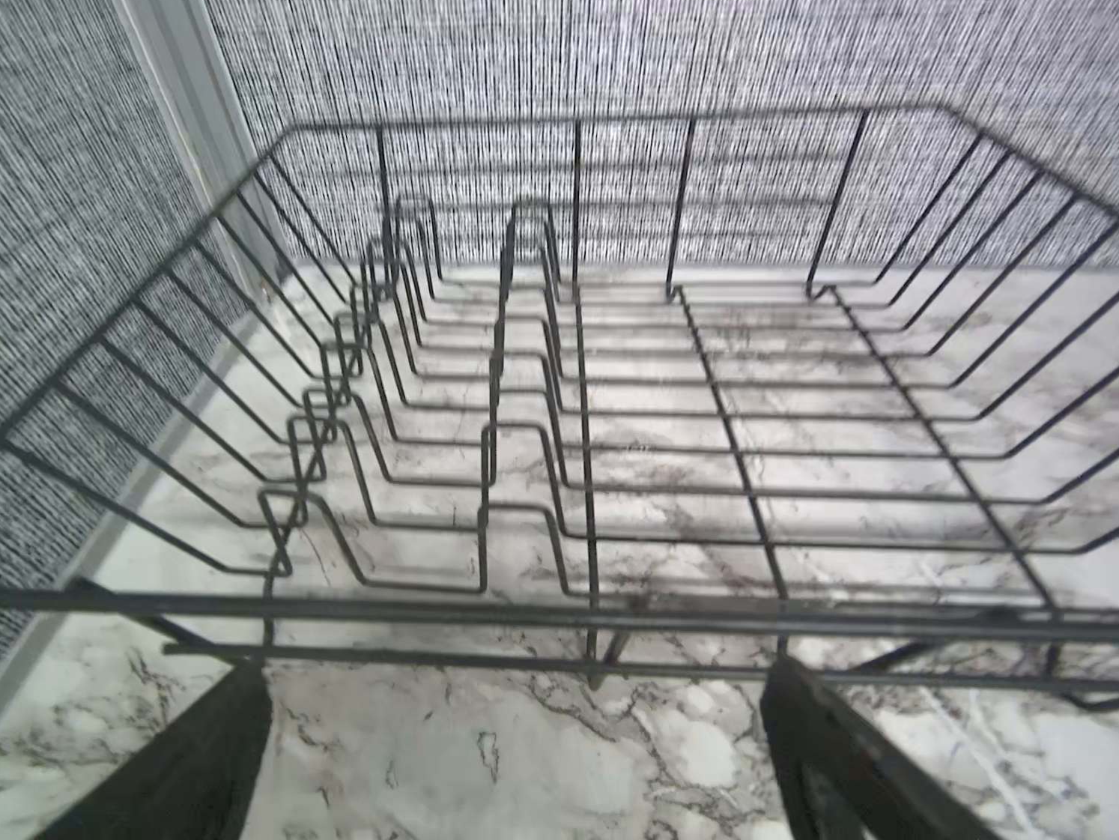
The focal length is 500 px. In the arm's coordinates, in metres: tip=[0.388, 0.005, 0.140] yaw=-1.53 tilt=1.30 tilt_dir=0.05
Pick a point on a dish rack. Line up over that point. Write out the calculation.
Dish rack: pixel (781, 351)
Spot straight below the gripper: (516, 838)
Gap right in the image ≈ 0.192 m
Gap up in the image ≈ 0.247 m
Image right, in the arm's axes = (cos(yaw), sin(yaw)) = (cos(-1.53), sin(-1.53)) = (0.041, -0.999)
Image up, in the arm's axes = (-sin(yaw), cos(yaw)) = (0.999, 0.041)
Move = gap right × image right + gap up × image up = 0.192 × (0.041, -0.999) + 0.247 × (0.999, 0.041) = (0.255, -0.182) m
Goal = tip + move = (0.388, 0.005) + (0.255, -0.182) = (0.643, -0.177) m
Length of the move = √(0.255² + (-0.182)²) = 0.313 m
Lined up before moving (within 0.02 m)? 0.313 ≥ 0.02, so no
